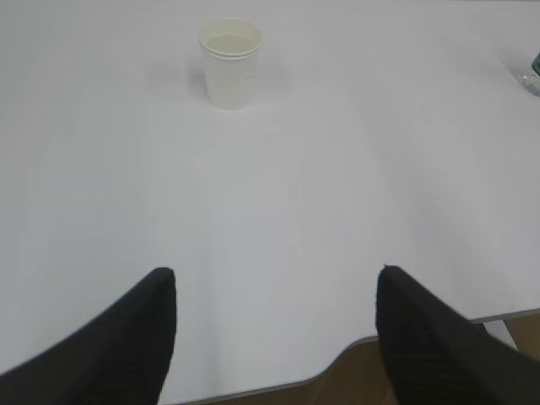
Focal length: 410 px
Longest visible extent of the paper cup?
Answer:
It comes to about 10.7 centimetres.
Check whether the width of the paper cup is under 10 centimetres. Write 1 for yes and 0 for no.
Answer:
1
